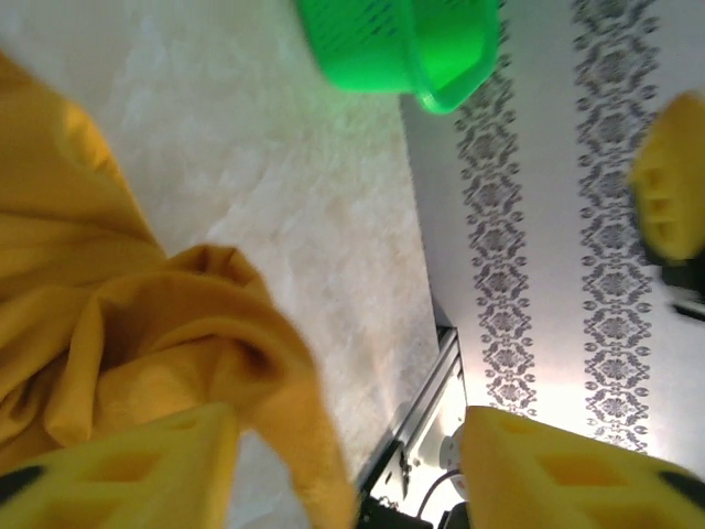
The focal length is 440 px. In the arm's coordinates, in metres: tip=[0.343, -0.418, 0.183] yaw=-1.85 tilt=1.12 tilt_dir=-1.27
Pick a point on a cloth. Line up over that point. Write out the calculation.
Cloth: at (123, 336)
Where the gripper would land: (32, 366)
Offset right in the picture ≈ 0.025 m
Offset up in the picture ≈ 0.011 m
Picture right, in the arm's axes = (cos(yaw), sin(yaw)) = (cos(-1.85), sin(-1.85)) = (-0.276, -0.961)
Picture up, in the arm's axes = (-sin(yaw), cos(yaw)) = (0.961, -0.276)
Move = offset right × picture right + offset up × picture up = 0.025 × (-0.276, -0.961) + 0.011 × (0.961, -0.276) = (0.004, -0.027) m
Goal = tip + move = (0.343, -0.418) + (0.004, -0.027) = (0.347, -0.445) m
Length of the move = √(0.004² + (-0.027)²) = 0.027 m
Already lined up (within 0.02 m)? 0.027 ≥ 0.02, so no
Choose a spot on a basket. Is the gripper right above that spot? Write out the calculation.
Basket: at (452, 63)
Where the gripper would land: (32, 366)
Offset right in the picture ≈ 0.340 m
Offset up in the picture ≈ 0.266 m
Picture right, in the arm's axes = (cos(yaw), sin(yaw)) = (cos(-1.85), sin(-1.85)) = (-0.276, -0.961)
Picture up, in the arm's axes = (-sin(yaw), cos(yaw)) = (0.961, -0.276)
Move = offset right × picture right + offset up × picture up = 0.340 × (-0.276, -0.961) + 0.266 × (0.961, -0.276) = (0.162, -0.400) m
Goal = tip + move = (0.343, -0.418) + (0.162, -0.400) = (0.505, -0.818) m
Length of the move = √(0.162² + (-0.400)²) = 0.432 m
Lined up (within 0.02 m)? 0.432 ≥ 0.02, so no
